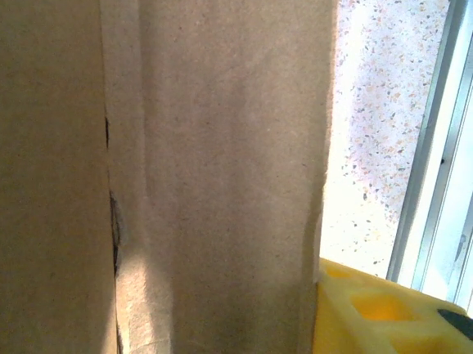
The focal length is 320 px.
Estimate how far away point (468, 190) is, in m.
0.235
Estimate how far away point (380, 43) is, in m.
0.221
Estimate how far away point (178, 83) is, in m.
0.066
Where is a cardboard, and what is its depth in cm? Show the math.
Pixel: (217, 47)
Edges: (110, 157), (325, 157)
Size in the image = 325 - 110 = 215 px
True size: about 4.5 cm
Distance = focal length * true size / size in the image = 320 * 4.5 / 215 = 6.7 cm
